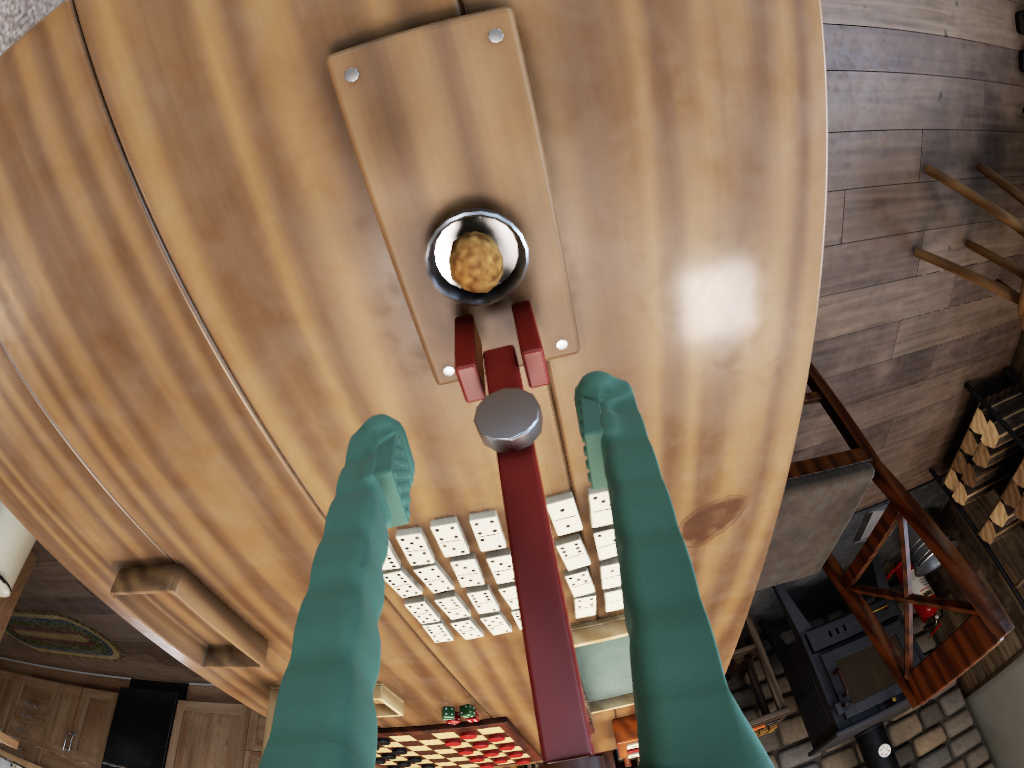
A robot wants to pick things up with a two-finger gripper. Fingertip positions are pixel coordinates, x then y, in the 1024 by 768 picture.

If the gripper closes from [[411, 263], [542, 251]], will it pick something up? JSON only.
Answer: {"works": true}

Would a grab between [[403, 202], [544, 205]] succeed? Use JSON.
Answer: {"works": false, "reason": "slips"}

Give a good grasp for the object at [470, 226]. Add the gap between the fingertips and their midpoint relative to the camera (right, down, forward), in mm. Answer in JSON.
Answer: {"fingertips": [[408, 256], [543, 249]], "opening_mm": 78, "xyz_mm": [-20, -75, 290]}

